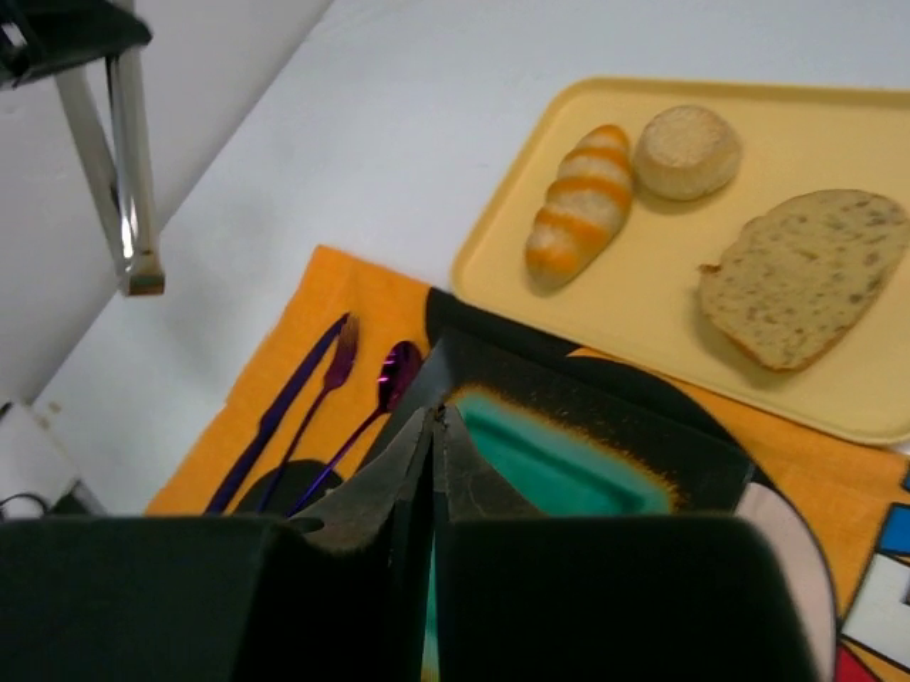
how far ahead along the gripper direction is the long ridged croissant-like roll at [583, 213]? 22.1 cm
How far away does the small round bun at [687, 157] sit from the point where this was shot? 34.6 cm
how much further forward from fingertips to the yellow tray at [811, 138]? 24.4 cm
